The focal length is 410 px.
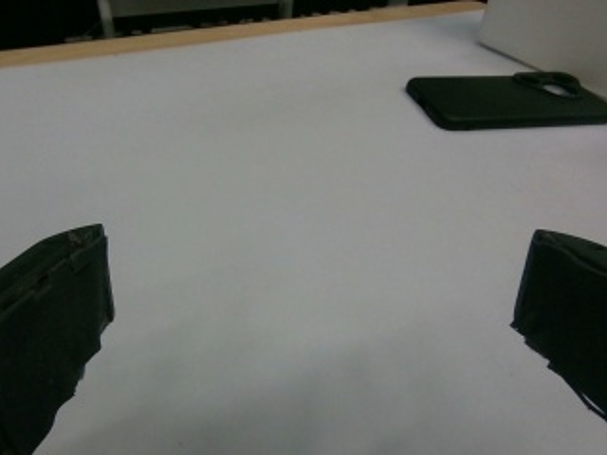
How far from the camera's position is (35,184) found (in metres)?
0.23

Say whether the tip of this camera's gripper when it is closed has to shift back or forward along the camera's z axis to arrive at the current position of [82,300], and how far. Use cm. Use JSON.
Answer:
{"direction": "back", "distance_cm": 4.0}

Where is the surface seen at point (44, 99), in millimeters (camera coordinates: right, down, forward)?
(-196, -97, 298)

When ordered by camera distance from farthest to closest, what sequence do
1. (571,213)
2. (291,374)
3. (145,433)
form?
(571,213) → (291,374) → (145,433)

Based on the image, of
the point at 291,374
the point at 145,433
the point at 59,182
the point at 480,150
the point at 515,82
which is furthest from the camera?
the point at 515,82

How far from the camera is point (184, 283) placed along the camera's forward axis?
0.629 feet

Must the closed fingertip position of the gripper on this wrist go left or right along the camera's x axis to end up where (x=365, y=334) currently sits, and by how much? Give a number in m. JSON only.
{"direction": "right", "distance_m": 0.025}

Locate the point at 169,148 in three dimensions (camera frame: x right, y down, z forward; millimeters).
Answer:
(-89, -52, 268)

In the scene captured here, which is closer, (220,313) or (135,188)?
(220,313)

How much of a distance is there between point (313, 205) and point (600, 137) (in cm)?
25.8

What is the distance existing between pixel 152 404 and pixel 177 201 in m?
0.12

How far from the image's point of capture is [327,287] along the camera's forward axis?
20.1 centimetres

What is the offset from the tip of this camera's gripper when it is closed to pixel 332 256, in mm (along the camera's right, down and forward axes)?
(13, 8, 102)

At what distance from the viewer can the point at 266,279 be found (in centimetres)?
19.9

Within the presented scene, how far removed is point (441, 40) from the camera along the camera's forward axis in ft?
1.56

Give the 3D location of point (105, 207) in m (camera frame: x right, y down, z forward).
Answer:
(-0.111, -0.011, 0.222)

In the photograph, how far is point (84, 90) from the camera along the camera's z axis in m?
0.32

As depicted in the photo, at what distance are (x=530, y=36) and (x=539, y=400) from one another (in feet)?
1.26

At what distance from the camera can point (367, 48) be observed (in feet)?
1.44

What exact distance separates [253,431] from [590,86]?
0.43 metres

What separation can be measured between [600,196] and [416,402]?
8.33 inches

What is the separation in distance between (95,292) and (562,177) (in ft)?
1.02

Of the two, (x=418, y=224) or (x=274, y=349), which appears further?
(x=418, y=224)

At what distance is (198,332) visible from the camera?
17.4 cm

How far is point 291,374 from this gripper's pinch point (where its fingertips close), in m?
0.07

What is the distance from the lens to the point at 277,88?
35.1cm

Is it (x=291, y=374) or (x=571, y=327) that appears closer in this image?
(x=571, y=327)
